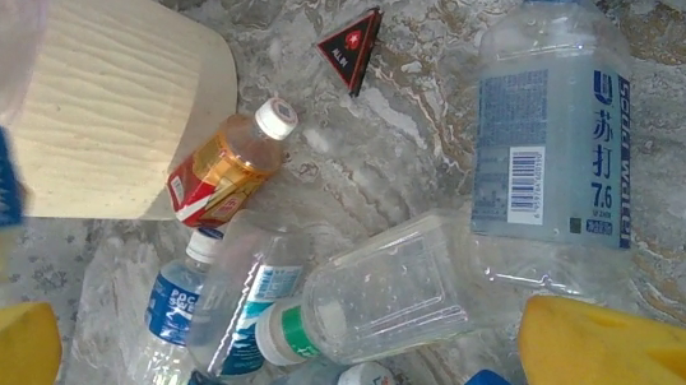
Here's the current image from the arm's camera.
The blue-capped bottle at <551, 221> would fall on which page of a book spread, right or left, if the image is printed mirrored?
left

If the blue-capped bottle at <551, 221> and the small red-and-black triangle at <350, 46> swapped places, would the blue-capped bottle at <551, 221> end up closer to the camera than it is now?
no

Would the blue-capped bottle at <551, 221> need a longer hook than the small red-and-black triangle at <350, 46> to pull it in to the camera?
no

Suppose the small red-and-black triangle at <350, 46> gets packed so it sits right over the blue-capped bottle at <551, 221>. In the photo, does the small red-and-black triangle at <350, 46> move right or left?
right

